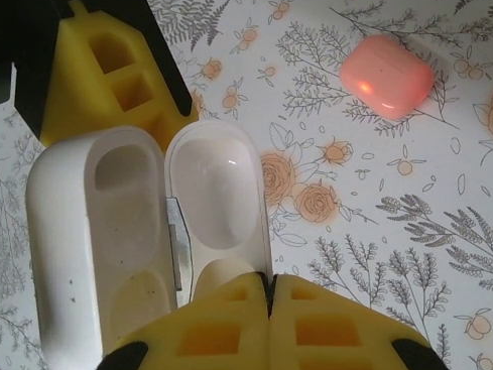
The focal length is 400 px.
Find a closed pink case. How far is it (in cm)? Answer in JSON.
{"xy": [387, 75], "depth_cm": 25.7}
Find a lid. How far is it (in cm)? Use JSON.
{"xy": [216, 197], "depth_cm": 9.0}
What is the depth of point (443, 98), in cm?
26.0
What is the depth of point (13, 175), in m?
0.437
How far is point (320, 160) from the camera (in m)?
0.286
